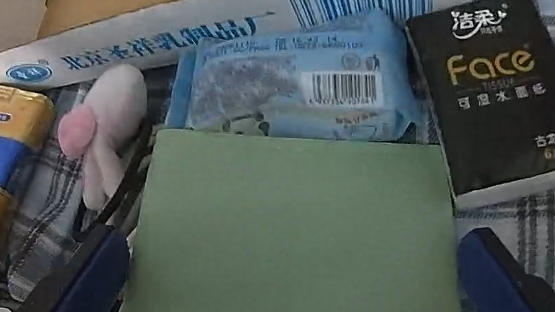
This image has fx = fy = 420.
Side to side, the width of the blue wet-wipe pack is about 3.4cm.
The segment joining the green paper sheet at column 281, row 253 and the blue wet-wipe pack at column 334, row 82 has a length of 5.1cm.
